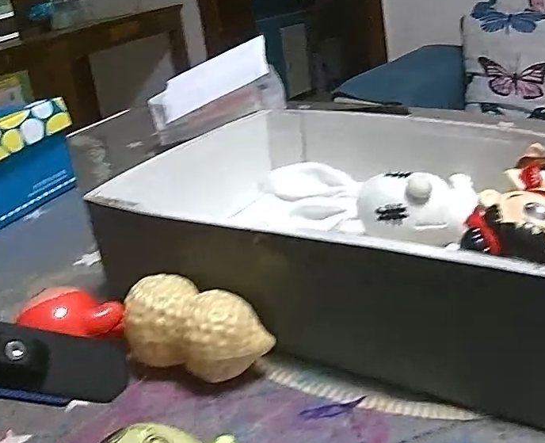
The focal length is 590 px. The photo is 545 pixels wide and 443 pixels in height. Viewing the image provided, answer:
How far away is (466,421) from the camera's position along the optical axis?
23.1cm

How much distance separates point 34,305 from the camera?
0.269 metres

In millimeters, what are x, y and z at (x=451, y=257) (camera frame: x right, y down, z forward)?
(67, 12, 214)

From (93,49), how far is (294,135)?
2.136 m

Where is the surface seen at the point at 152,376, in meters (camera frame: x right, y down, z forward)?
(-0.060, 0.077, 0.286)

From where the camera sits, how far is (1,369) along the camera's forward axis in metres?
0.141

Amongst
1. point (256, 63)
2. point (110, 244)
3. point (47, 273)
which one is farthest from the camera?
point (256, 63)

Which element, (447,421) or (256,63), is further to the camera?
(256,63)

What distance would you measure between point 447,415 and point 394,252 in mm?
76

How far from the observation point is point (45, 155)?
1.807 ft

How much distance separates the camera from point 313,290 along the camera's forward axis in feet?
0.839

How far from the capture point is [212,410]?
0.257 m

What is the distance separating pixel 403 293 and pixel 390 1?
213.1 centimetres

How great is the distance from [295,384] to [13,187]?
378mm

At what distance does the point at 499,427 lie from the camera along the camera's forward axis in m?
0.224

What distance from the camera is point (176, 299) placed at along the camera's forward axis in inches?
10.67

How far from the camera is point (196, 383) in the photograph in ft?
0.912

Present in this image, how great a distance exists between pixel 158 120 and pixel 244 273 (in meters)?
0.395

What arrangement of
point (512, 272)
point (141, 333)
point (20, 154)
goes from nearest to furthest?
point (512, 272) → point (141, 333) → point (20, 154)

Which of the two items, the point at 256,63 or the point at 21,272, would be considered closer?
the point at 21,272

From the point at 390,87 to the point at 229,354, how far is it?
130.7 cm

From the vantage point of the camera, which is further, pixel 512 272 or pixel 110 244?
pixel 110 244

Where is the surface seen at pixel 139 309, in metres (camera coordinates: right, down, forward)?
(-0.063, 0.041, 0.270)
